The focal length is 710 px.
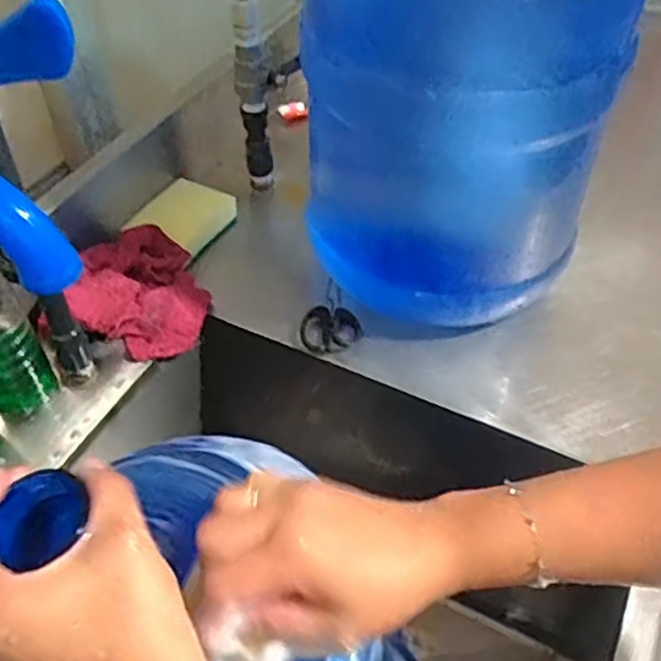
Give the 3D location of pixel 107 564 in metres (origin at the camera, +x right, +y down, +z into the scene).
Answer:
(-0.095, 0.100, 0.300)

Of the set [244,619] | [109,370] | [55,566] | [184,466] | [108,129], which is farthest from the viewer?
[108,129]

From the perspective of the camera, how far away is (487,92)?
46.3 centimetres

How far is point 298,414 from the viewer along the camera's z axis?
101.6 cm

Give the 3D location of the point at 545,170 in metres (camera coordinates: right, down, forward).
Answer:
(0.162, -0.120, 0.530)

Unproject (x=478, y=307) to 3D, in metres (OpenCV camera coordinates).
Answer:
(0.127, -0.019, 0.606)

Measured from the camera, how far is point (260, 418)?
1.00 metres

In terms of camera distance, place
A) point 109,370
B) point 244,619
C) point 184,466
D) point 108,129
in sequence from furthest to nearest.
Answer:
point 108,129
point 109,370
point 184,466
point 244,619

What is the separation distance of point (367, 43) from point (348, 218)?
0.650ft

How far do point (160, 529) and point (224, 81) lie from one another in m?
0.55

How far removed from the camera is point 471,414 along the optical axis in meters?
0.59

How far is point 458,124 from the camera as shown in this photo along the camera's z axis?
0.48 meters

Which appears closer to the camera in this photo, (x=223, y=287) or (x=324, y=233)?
(x=324, y=233)

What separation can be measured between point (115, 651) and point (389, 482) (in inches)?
29.84

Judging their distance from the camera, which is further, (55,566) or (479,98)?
(479,98)

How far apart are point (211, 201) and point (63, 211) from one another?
16.6cm

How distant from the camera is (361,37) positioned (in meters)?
0.47

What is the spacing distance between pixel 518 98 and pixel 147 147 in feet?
1.52

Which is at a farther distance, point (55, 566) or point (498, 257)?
point (498, 257)

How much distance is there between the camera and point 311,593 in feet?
1.08

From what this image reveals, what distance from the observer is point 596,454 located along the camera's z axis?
1.847ft

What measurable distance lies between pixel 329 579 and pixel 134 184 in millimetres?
577

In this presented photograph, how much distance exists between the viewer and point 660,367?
2.063 ft
